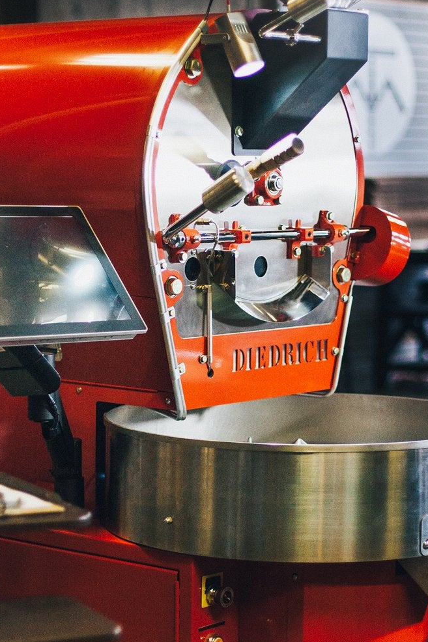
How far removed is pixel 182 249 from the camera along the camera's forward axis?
91.6 inches

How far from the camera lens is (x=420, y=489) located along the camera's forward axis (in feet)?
7.61

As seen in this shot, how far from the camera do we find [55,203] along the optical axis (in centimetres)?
243

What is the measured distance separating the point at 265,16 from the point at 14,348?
0.75 meters

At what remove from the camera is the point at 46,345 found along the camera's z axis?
7.35 feet

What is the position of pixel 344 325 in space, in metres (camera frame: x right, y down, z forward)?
(0.27, 0.01, 2.81)

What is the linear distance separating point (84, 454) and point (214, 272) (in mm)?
432

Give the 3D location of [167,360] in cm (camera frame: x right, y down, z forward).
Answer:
(-8, 7, 234)

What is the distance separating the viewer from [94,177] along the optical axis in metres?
2.36

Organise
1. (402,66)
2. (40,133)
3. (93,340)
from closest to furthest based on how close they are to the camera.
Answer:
(93,340) < (40,133) < (402,66)

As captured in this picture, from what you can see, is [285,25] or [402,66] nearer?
[285,25]

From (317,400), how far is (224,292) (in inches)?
22.2

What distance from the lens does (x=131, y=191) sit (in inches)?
90.4

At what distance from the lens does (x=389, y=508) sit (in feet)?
7.51

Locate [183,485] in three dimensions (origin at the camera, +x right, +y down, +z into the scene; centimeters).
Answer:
(-5, 28, 233)

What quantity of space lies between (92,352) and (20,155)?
1.28ft

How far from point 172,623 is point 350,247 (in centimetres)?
87

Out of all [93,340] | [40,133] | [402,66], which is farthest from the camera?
[402,66]

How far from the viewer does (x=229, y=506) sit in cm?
229

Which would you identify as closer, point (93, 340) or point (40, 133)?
point (93, 340)

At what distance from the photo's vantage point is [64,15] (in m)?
7.71

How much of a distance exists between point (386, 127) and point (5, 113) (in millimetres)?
8626
